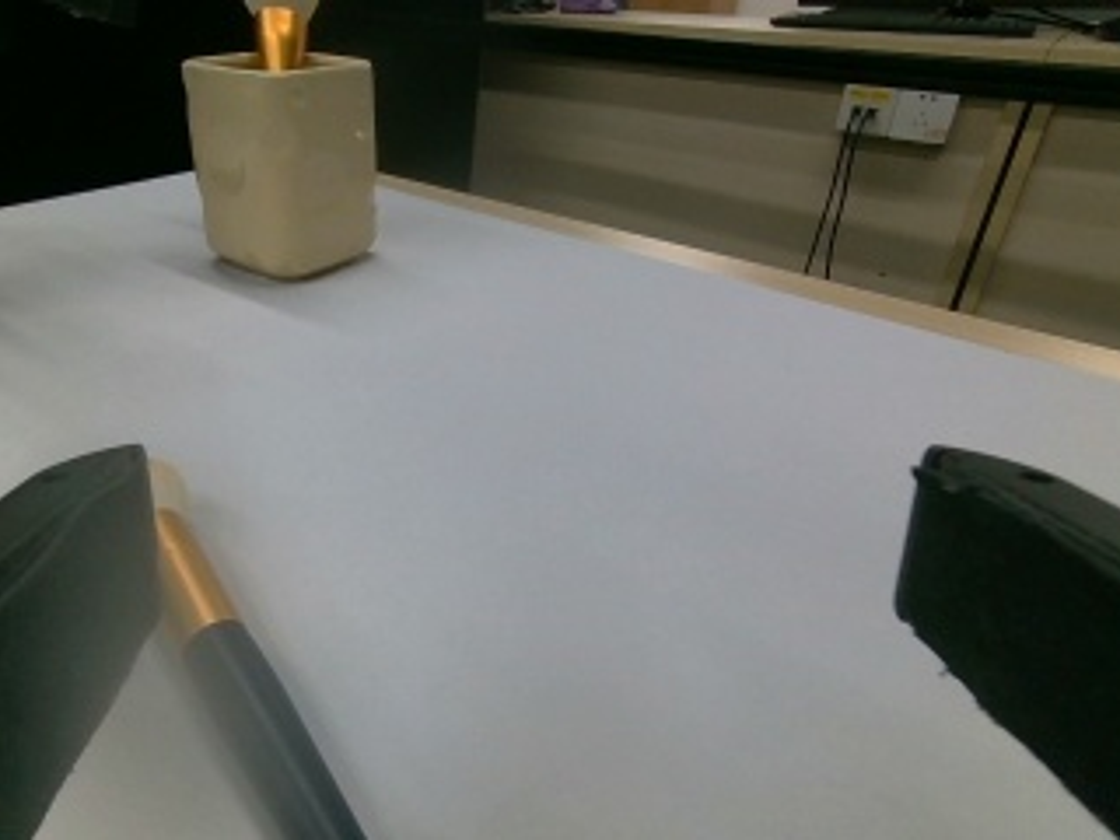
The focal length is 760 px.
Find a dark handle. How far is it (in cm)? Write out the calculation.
Position in the image: (253, 715)
Endpoints: (240, 759), (300, 723)
Size in the image = sqrt((300 - 240)**2 + (759 - 723)**2) = 70 px
True size ~ 1.6 cm
Depth = focal length * true size / size in the image = 760 * 1.6 / 70 = 17.4 cm
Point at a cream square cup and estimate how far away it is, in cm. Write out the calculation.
Position in the image: (281, 124)
Endpoints: (277, 74), (287, 277)
Size in the image = sqrt((287 - 277)**2 + (277 - 74)**2) = 203 px
True size ~ 10.2 cm
Depth = focal length * true size / size in the image = 760 * 10.2 / 203 = 38.2 cm
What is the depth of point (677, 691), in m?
0.189
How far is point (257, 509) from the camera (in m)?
0.250
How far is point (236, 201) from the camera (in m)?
0.408
